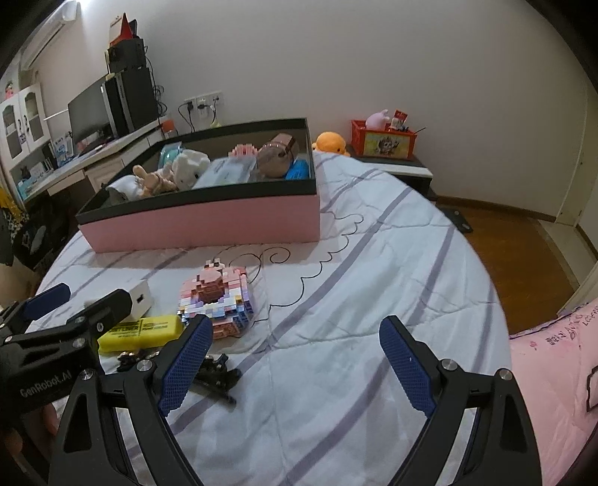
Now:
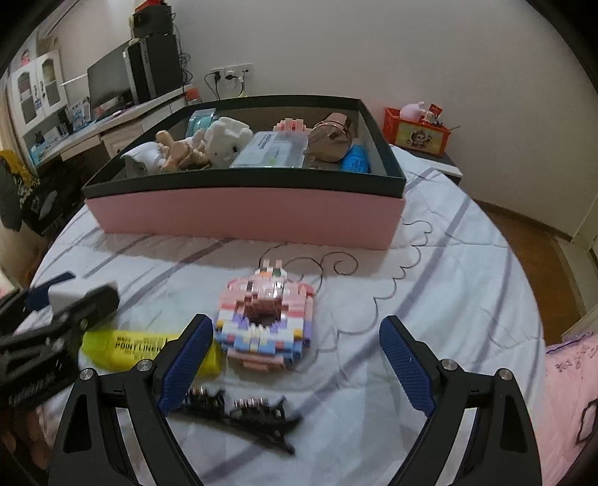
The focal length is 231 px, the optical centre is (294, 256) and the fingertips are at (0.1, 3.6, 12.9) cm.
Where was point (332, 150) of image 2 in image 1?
[280, 167]
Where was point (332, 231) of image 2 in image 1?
[267, 230]
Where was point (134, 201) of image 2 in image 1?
[119, 223]
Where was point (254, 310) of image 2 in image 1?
[205, 294]
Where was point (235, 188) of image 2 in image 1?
[194, 204]
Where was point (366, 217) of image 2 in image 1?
[290, 214]
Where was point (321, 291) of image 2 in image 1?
[259, 277]
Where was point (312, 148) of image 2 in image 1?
[261, 167]
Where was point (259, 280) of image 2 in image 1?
[205, 271]
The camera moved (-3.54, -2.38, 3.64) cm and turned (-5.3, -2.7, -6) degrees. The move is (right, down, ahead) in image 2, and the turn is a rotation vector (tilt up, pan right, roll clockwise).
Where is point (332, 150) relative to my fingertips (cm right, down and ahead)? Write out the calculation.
In image 1: (280, 167)
Lens distortion: too large to triangulate
Depth ~ 21.8 cm
Right of the camera ~ 4.0 cm
Down from the camera ~ -10.9 cm
From the fingertips = (right, down, depth) - fingertips = (4.0, -10.9, 21.8) - (0.1, 3.6, 12.9) = (3.9, -14.5, 8.9) cm
Would the fingertips close on that exact spot? no
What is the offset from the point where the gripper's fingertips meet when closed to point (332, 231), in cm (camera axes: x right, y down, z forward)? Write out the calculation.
In image 1: (267, 230)
Lens distortion: small
With the camera's turn undone = (267, 230) rotated by (5.3, 2.7, 6) degrees = (282, 206)
Disparity in x = 282 - 332 = -50 px
Pixels from centre = 282 - 294 = -12 px
Depth = (focal length * move right - pixels from centre * move ahead) / disparity = (231 * (-3.54) - (-12) * 3.64) / (-50) = (-817.74 - (-43.68)) / (-50) = -774.06 / (-50) = 15.5 cm
Right of the camera = (x - centre x) * depth / focal length = (332 - 294) * 15.5 / 231 = 2.5 cm
Down from the camera = (y - centre y) * depth / focal length = (231 - 256) * 15.5 / 231 = -1.7 cm
From the fingertips = (right, down, depth) - fingertips = (2.5, -1.7, 15.5) - (0.1, 3.6, 12.9) = (2.4, -5.3, 2.6) cm
Would the fingertips close on that exact spot? no
